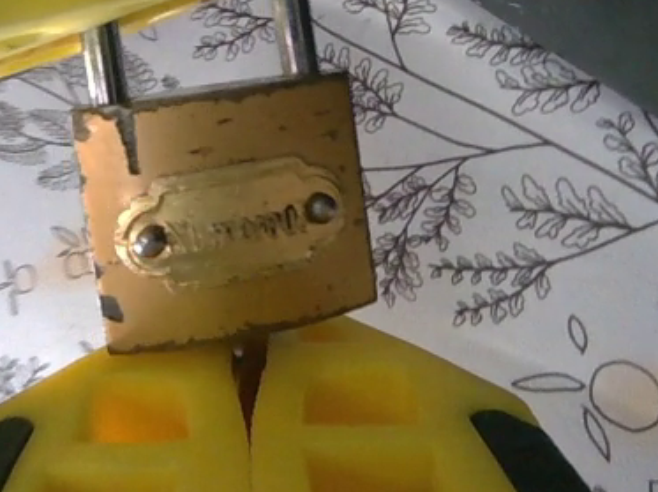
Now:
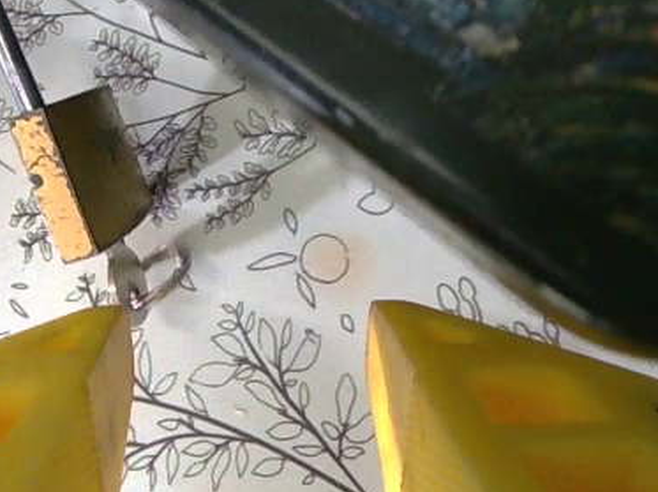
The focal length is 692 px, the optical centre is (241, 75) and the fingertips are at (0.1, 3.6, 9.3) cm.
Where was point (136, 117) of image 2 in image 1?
[368, 160]
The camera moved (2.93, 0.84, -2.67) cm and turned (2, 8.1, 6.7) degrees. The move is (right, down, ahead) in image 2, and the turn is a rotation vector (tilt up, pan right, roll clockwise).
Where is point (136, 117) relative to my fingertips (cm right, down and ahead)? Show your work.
Match in image 1: (368, 160)
Lens distortion: small
Corrected for the turn = (368, 160) rotated by (-2, -8.1, -6.7) degrees = (280, 173)
Shift in x = 280 - 136 = 144 px
Pixels from centre = 280 - 241 = 39 px
Depth = (focal length * move right - pixels from centre * move ahead) / shift = (692 * 2.93 - 39 * (-2.67)) / 144 = (2027.56 - (-104.13)) / 144 = 2131.69 / 144 = 14.8 cm
Right of the camera = (x - centre x) * depth / focal length = (136 - 241) * 14.8 / 692 = -2.2 cm
Down from the camera = (y - centre y) * depth / focal length = (117 - 75) * 14.8 / 692 = 0.9 cm
Offset = (right, down, depth) - fingertips = (-2.2, 0.9, 14.8) - (0.1, 3.6, 9.3) = (-2.3, -2.7, 5.5) cm
Would the fingertips close on that exact spot? no
